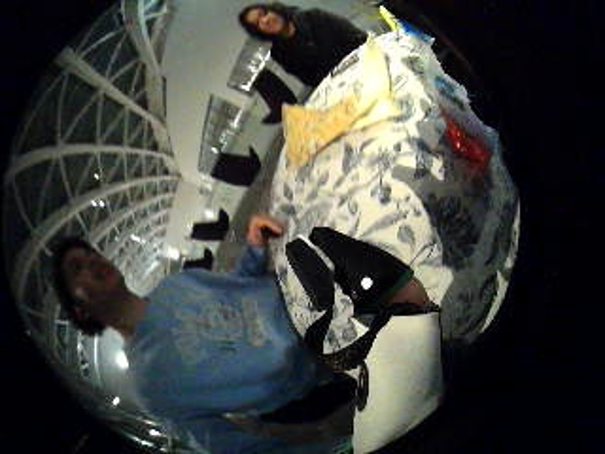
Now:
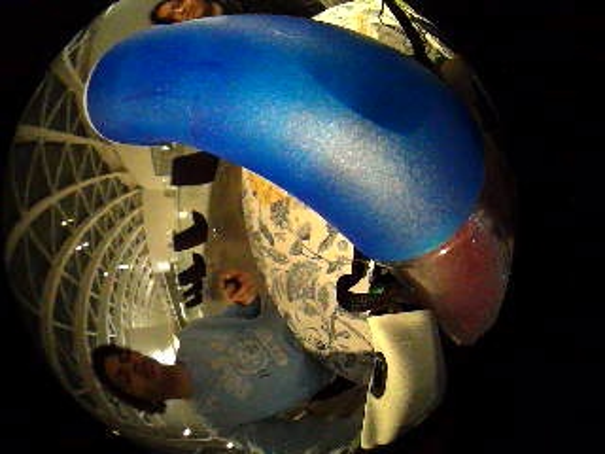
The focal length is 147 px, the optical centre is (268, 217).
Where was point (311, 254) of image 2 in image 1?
[325, 195]
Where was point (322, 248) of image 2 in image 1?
[337, 186]
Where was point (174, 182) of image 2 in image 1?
[215, 174]
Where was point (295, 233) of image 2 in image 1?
[314, 182]
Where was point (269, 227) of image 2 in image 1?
[292, 186]
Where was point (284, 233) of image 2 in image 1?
[304, 186]
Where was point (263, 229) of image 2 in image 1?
[286, 190]
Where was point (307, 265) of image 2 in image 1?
[319, 207]
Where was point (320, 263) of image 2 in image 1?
[333, 201]
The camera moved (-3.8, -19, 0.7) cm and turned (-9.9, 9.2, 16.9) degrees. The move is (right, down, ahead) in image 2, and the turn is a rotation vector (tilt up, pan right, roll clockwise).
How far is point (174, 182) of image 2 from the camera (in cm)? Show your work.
Match in image 1: (215, 174)
Lens distortion: too large to triangulate
Depth by eye ≈ 219.4 cm
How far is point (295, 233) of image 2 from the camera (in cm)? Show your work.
Match in image 1: (314, 182)
Lens distortion: small
With the camera's turn undone = (314, 182) rotated by (9.9, -9.2, -16.9) degrees = (275, 147)
Disparity in y = 147 − 233 = -86 px
Pixels from centre = 147 − 217 = -70 px
Depth = (focal length × move down − pixels from centre × move ahead) / disparity = (147 × (-19) − (-70) × 0.7) / (-86) = (-2793 − (-49)) / (-86) = -2744 / (-86) = 31.9 cm
